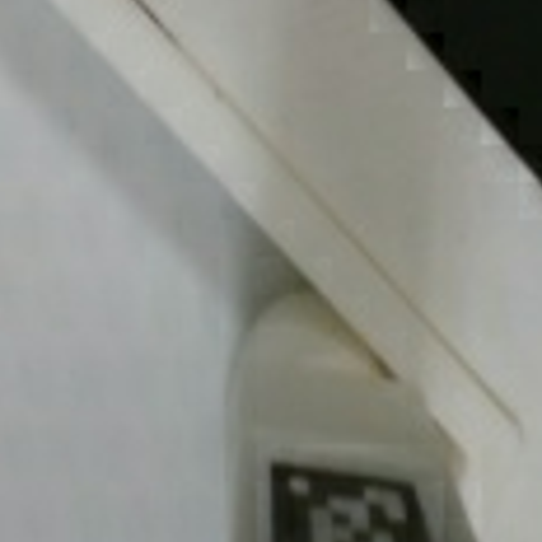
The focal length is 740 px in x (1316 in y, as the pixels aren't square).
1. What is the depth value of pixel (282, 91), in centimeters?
12 cm.
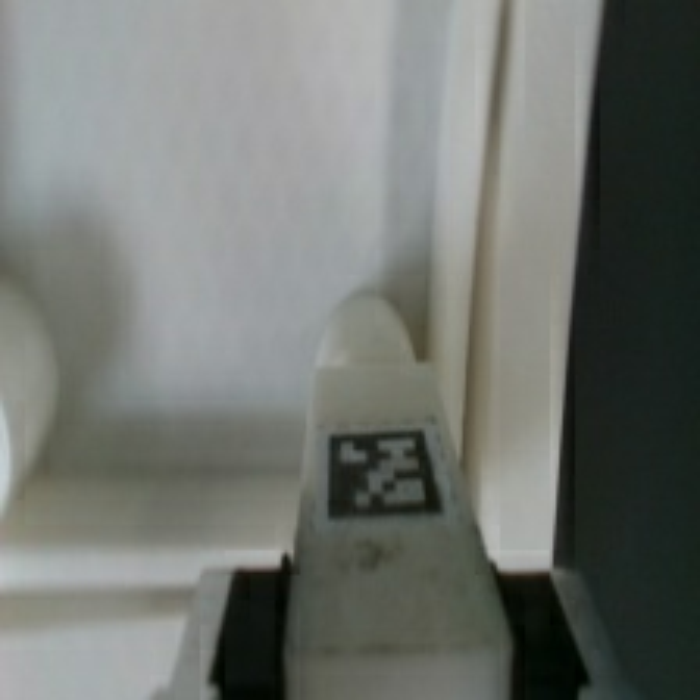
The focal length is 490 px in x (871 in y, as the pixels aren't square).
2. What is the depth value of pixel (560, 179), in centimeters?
13 cm.
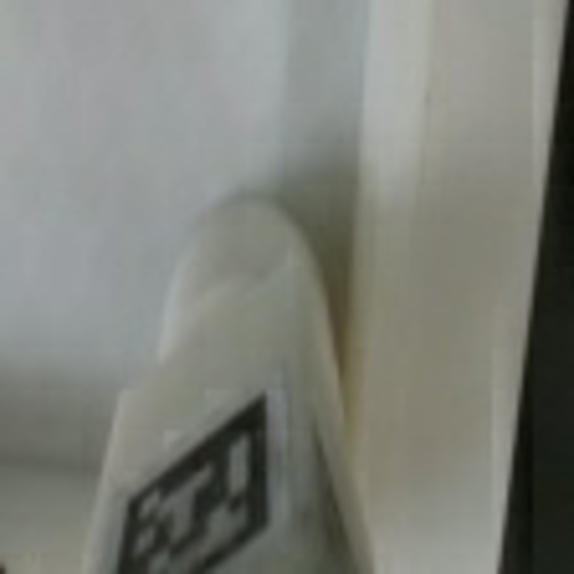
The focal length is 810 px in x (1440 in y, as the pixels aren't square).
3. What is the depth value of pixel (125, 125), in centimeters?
15 cm.
